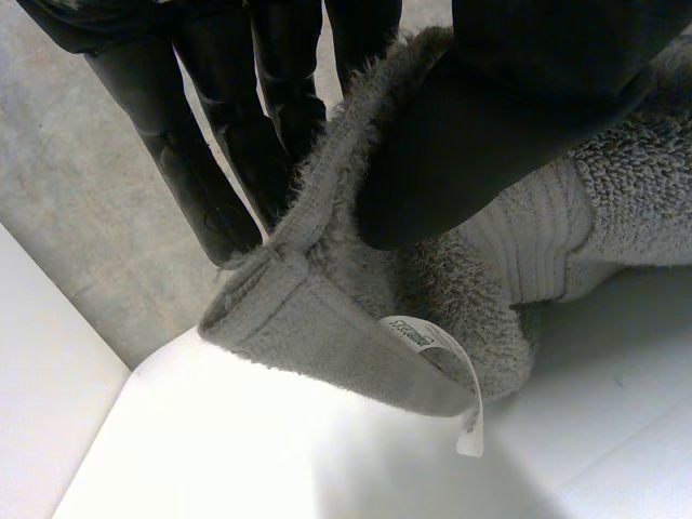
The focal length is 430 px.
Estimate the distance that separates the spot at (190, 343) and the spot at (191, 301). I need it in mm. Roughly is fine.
80 mm.
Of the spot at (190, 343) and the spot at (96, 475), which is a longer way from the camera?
The spot at (190, 343).
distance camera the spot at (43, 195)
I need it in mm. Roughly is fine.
579 mm.
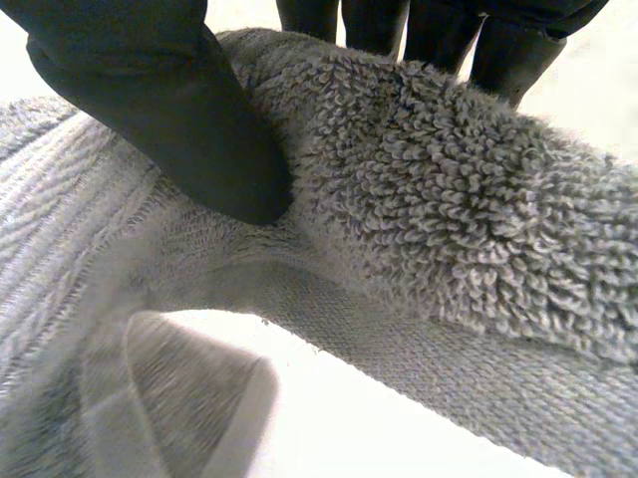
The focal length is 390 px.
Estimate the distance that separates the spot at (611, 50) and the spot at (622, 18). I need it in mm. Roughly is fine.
33 mm.
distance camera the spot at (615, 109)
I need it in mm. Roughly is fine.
462 mm.
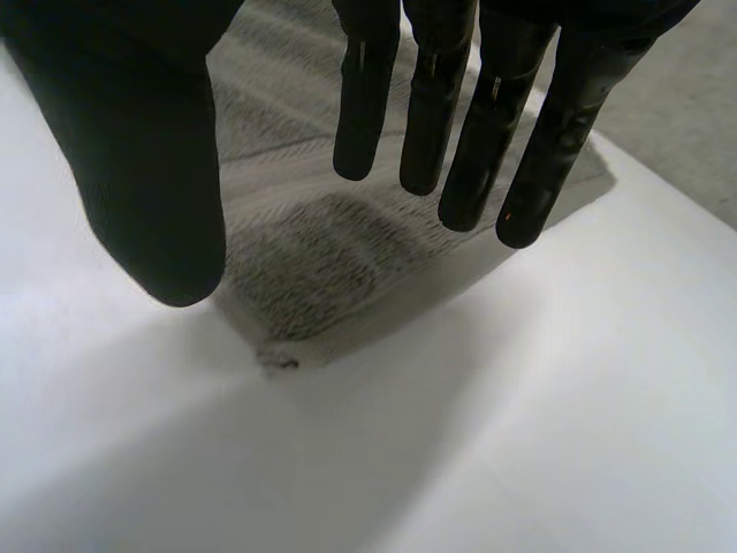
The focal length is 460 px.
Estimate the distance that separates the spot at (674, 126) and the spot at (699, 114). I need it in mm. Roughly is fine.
25 mm.
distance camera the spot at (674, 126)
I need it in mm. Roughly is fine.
529 mm.
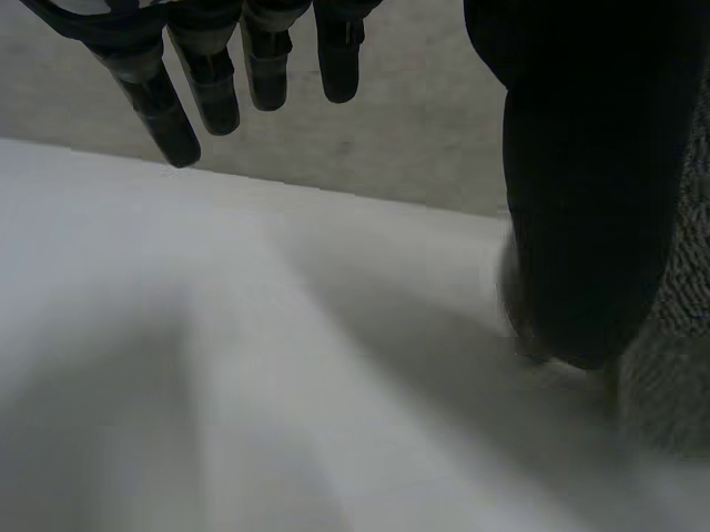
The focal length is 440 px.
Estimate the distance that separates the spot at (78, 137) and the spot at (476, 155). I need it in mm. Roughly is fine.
634 mm.
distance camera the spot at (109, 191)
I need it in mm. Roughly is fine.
457 mm.
